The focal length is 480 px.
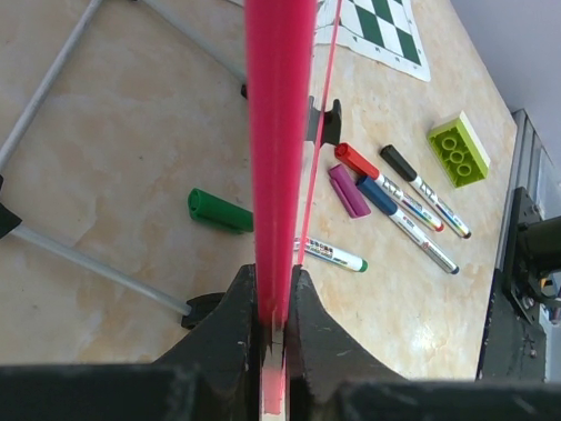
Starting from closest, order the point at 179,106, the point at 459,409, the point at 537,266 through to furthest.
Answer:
the point at 459,409, the point at 179,106, the point at 537,266

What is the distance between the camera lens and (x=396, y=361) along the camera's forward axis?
1.091ft

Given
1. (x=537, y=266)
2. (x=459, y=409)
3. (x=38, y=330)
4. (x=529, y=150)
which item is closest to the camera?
(x=459, y=409)

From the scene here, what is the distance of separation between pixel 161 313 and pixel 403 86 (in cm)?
35.8

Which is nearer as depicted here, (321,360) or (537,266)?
(321,360)

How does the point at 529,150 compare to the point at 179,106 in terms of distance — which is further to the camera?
the point at 529,150

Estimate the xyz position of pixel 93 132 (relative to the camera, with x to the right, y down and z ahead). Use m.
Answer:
(-0.086, -0.036, 0.219)

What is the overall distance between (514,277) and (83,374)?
559 mm

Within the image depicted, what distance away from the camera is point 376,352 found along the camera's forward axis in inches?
12.62

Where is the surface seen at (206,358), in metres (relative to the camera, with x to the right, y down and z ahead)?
(-0.013, 0.026, 0.082)

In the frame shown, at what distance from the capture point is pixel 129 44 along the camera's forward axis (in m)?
0.248

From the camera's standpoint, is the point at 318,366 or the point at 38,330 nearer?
the point at 318,366

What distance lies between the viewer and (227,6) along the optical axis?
0.316 metres

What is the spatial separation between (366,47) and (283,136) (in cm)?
41.2

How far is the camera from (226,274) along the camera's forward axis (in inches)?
9.83

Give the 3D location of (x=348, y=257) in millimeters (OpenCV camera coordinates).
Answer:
(44, 30, 311)

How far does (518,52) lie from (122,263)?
739 mm

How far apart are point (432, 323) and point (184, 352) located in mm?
334

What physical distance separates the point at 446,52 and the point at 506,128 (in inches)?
6.59

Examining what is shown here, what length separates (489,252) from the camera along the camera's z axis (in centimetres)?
51.4

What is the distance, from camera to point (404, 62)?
0.493m

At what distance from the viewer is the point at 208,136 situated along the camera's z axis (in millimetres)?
269

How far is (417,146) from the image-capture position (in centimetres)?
45.7
